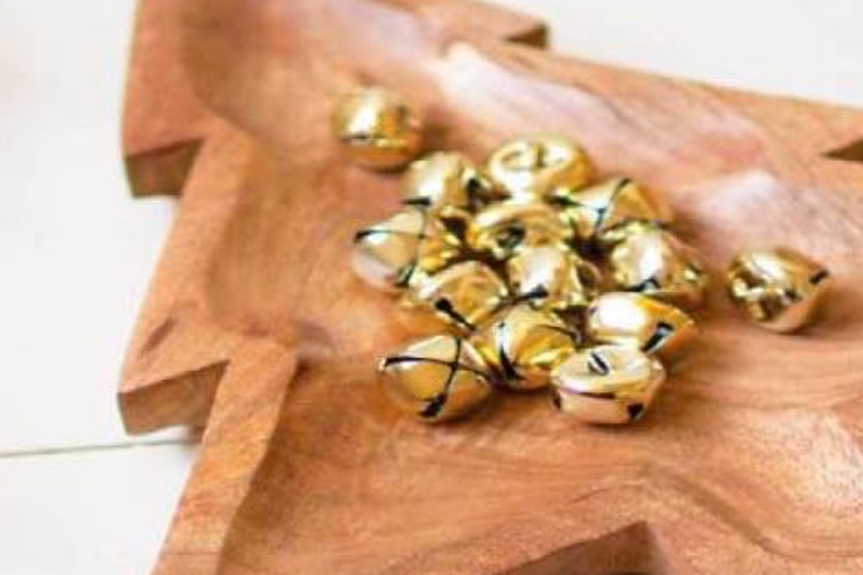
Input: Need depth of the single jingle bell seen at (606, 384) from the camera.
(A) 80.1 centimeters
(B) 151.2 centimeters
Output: (A)
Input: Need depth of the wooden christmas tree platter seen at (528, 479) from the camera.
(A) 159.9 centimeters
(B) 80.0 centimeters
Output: (B)
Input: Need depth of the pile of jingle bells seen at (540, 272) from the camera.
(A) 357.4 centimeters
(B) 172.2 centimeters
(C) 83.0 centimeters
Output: (C)
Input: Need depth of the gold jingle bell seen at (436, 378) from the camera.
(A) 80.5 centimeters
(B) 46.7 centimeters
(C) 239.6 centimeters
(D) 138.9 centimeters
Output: (A)
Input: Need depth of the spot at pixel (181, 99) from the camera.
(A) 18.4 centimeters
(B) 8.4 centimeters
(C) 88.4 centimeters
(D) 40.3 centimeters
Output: (C)
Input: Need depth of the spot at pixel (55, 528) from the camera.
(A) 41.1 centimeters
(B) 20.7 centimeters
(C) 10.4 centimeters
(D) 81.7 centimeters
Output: (D)
